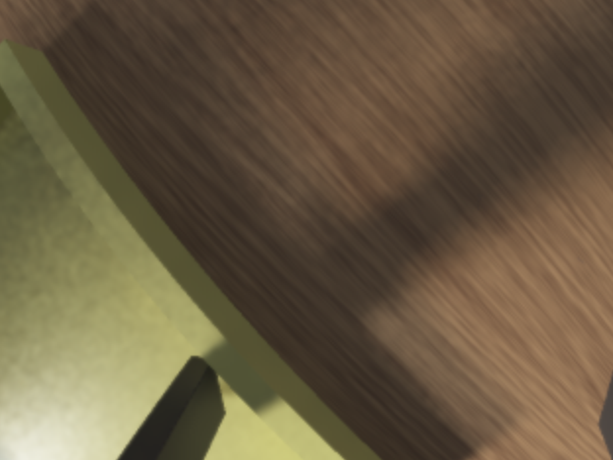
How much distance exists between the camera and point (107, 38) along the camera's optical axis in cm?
11.5

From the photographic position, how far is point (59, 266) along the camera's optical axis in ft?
0.392

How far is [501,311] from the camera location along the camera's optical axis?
0.113 meters

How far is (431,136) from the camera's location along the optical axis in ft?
0.360

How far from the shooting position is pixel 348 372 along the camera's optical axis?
0.118 metres

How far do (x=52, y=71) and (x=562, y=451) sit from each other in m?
0.163

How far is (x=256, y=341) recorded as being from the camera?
4.52 inches

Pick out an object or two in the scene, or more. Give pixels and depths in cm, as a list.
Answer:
- tray (81, 354): 12.2 cm

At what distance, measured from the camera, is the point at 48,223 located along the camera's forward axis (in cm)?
11.9

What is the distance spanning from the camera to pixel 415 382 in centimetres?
11.7

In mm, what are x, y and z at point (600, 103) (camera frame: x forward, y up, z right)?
(104, 30, 68)

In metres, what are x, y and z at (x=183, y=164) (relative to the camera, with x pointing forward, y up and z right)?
(0.116, 0.015, -0.028)
